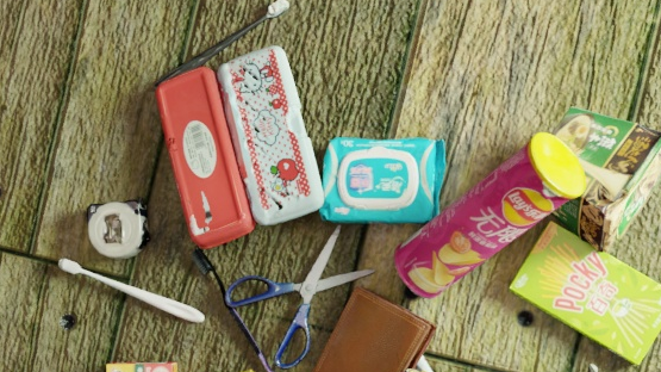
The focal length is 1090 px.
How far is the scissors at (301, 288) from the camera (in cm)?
120.3
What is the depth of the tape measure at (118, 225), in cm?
123.3
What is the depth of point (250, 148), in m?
1.173
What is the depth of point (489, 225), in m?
1.060
